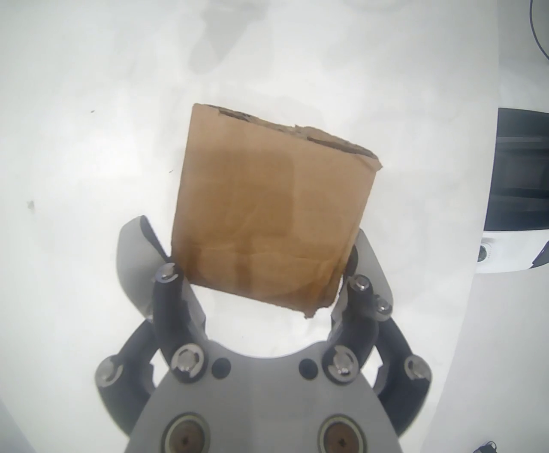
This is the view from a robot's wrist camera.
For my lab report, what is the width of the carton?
The carton has a width of 8 centimetres.
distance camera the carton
Seen from the camera, the carton lies at a depth of 9 centimetres.
